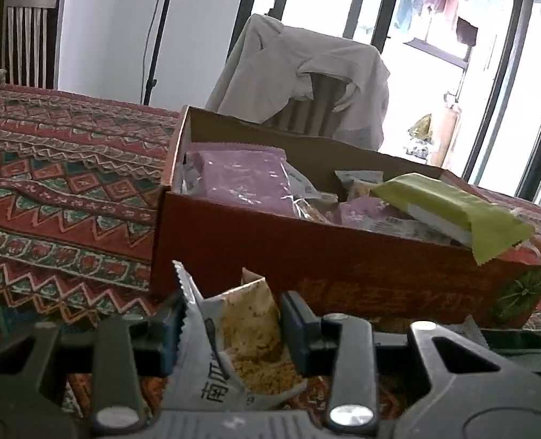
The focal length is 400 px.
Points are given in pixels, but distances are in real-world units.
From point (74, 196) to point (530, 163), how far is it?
300.8 cm

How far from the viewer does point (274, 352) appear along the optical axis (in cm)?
12.7

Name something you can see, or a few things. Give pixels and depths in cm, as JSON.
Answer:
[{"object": "orange cardboard box", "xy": [293, 242], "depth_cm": 22.1}, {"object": "grey garment", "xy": [304, 76], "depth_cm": 118.4}]

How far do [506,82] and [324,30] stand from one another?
126.0 cm

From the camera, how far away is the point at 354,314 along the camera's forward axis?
25.7 centimetres

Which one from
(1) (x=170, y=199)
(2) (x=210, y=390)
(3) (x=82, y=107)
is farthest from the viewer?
(3) (x=82, y=107)

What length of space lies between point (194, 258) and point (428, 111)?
4.122 m

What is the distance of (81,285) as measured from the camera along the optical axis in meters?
0.218

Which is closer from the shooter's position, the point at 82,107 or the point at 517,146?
the point at 82,107

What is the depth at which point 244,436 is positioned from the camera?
5.6 centimetres

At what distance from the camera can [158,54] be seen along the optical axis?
62.49 inches

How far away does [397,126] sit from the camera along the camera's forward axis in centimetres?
380.6

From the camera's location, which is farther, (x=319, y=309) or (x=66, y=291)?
(x=319, y=309)

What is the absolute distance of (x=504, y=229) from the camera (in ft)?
0.778

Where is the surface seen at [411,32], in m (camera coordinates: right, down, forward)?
(1.001, -1.268, 2.439)

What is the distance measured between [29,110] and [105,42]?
138.7 centimetres

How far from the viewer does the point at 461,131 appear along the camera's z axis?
3.748m

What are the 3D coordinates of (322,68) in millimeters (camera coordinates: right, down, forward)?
(168, -465, 1174)
